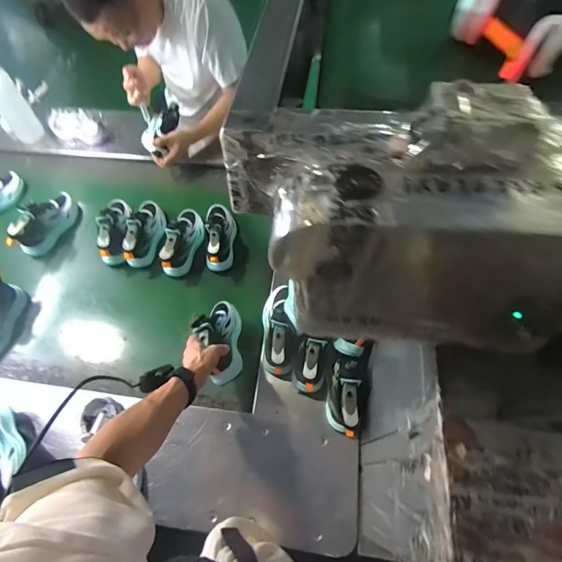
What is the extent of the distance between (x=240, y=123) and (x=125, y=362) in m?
0.820

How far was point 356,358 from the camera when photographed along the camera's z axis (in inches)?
29.48

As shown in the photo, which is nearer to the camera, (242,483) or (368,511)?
(368,511)

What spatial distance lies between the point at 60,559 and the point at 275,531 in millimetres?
588

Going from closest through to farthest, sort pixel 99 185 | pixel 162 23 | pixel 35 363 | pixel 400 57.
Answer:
pixel 400 57 → pixel 35 363 → pixel 162 23 → pixel 99 185

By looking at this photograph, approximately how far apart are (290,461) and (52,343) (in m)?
0.706

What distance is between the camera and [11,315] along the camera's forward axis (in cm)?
88.2

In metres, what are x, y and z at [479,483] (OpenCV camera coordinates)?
(0.205, 0.211, 0.360)

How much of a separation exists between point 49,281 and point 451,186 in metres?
1.043

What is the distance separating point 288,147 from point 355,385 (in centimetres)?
55.2

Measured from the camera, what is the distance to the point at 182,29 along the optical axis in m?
1.023

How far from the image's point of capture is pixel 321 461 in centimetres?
73.1

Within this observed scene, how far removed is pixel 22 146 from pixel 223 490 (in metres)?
1.370

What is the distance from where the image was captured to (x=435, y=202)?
0.833ft

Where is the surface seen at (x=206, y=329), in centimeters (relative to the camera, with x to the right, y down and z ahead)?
(-15.8, 10.3, 72.1)

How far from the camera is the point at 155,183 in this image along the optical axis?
1.183 meters

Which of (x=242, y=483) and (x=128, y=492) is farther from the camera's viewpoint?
(x=242, y=483)

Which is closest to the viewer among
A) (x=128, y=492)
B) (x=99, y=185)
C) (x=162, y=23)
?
(x=128, y=492)

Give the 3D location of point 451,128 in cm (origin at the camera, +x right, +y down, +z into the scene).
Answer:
(11.5, -10.2, 24.7)

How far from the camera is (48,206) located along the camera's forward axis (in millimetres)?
996

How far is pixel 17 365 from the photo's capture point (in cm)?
84.6

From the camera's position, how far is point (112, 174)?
1.148 m

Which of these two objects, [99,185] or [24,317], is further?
[99,185]
